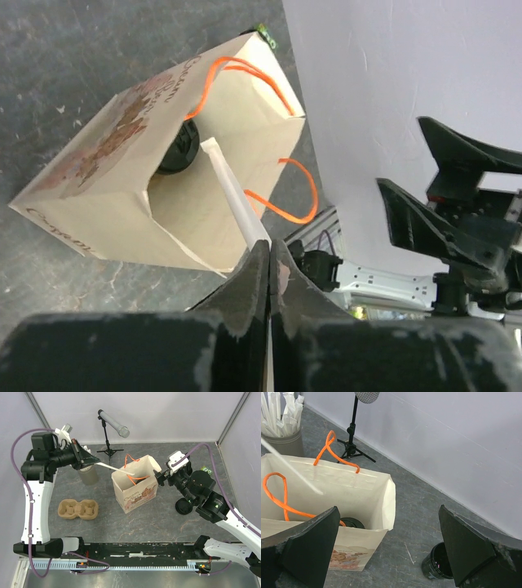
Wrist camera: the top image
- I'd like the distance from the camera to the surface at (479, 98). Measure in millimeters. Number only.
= 724
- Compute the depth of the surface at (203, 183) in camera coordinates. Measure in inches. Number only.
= 17.1
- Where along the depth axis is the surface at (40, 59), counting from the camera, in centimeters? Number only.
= 44.9
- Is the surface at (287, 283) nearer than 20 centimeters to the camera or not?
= yep
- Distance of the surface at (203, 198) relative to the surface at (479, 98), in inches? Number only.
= 25.5
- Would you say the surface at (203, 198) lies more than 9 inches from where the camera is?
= yep
